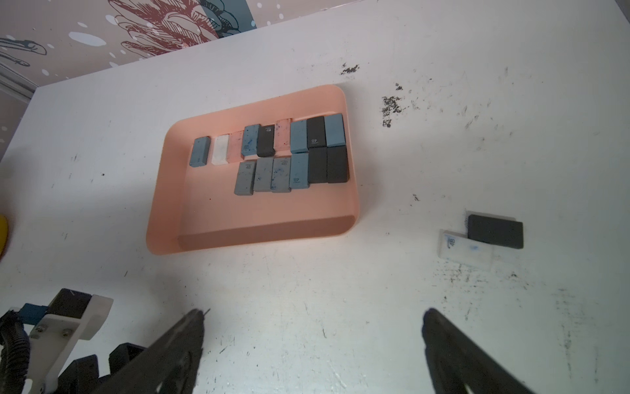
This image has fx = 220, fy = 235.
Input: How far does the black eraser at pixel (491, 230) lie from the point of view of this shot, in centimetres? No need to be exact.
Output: About 22 cm
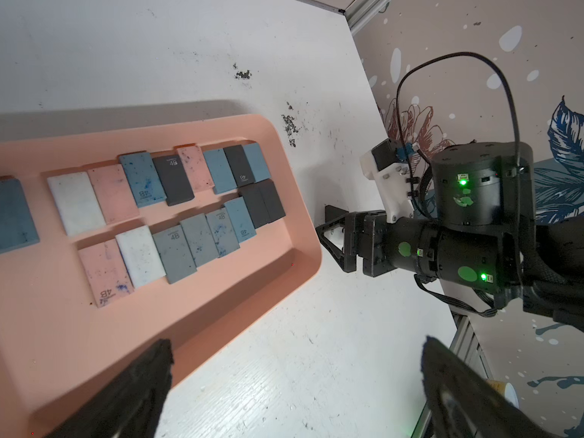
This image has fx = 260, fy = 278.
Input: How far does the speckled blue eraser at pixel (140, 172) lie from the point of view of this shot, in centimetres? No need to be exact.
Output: About 23 cm
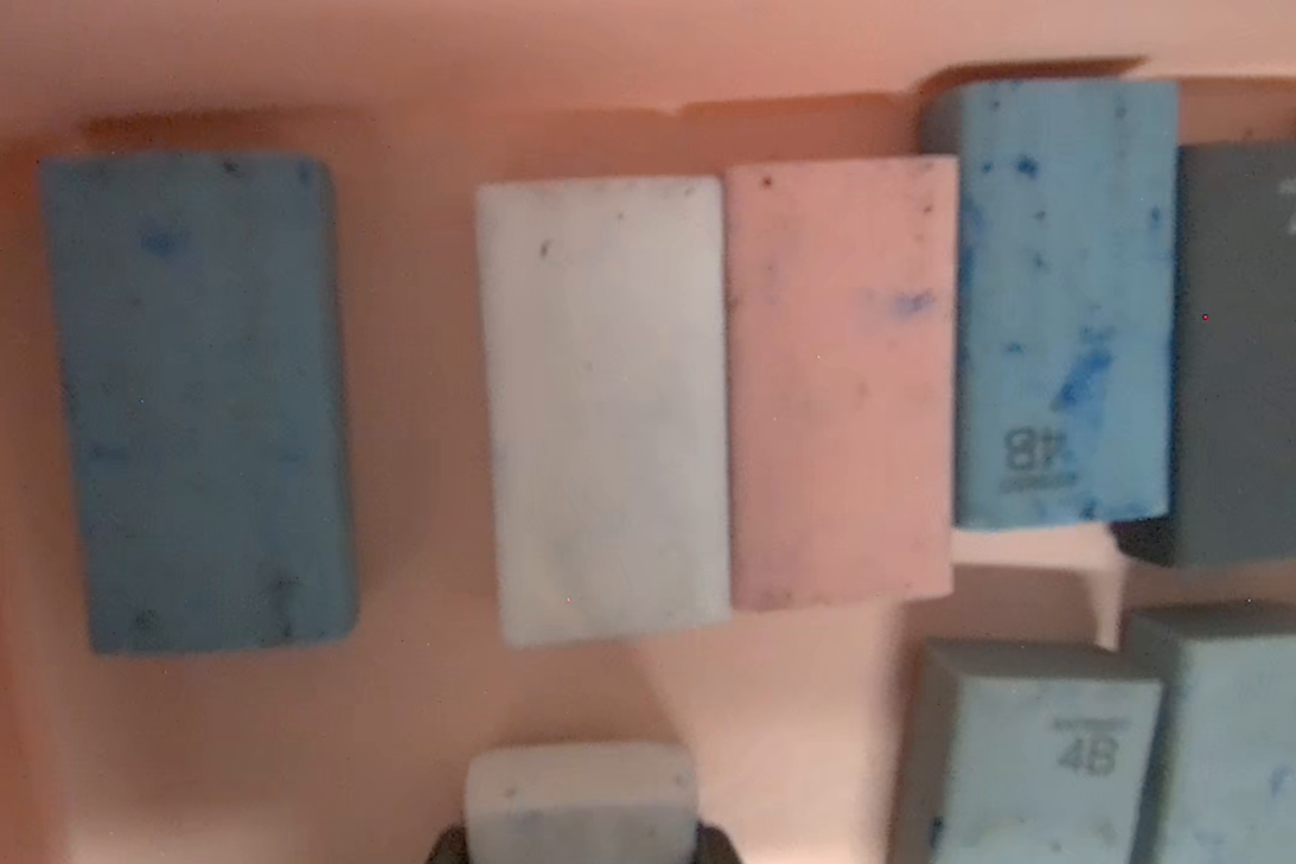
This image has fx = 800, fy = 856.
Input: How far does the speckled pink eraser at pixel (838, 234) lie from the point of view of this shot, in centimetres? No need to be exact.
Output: About 8 cm
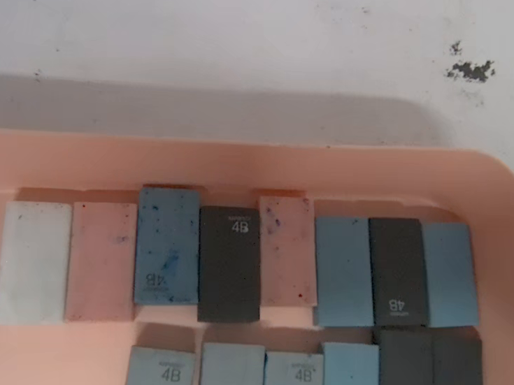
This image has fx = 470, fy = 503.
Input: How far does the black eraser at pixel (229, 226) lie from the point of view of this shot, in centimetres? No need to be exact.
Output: About 20 cm
